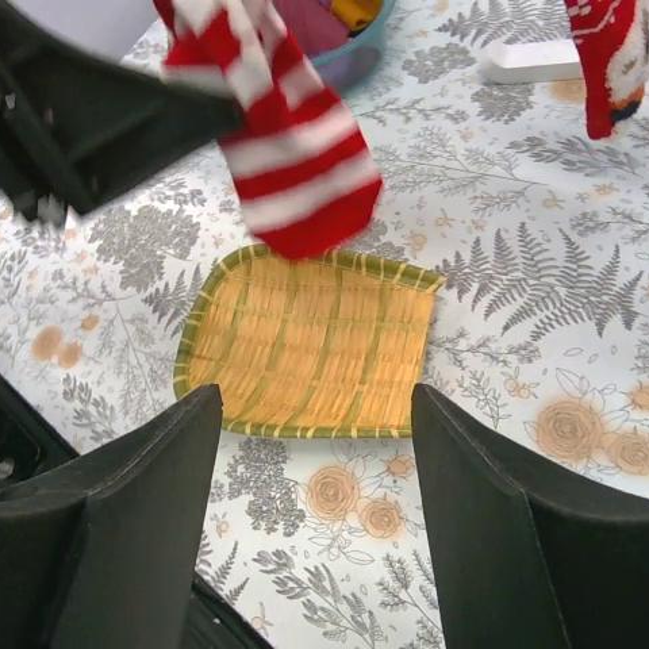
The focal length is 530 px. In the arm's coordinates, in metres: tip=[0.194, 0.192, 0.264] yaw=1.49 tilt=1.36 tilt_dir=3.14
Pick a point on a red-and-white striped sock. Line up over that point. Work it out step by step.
Red-and-white striped sock: pixel (306, 175)
Where the gripper would land: (443, 517)
Gap right in the image ≈ -0.025 m
Gap up in the image ≈ 0.139 m
Image right, in the arm's axes = (cos(yaw), sin(yaw)) = (cos(1.49), sin(1.49)) = (0.081, 0.997)
Image up, in the arm's axes = (-sin(yaw), cos(yaw)) = (-0.997, 0.081)
Move = gap right · image right + gap up · image up = -0.025 · (0.081, 0.997) + 0.139 · (-0.997, 0.081) = (-0.141, -0.014) m
New position = tip + move = (0.194, 0.192) + (-0.141, -0.014) = (0.053, 0.178) m
Distance to move = √((-0.141)² + (-0.014)²) = 0.142 m
Lined up before moving (within 0.02 m)? 0.142 ≥ 0.02, so no
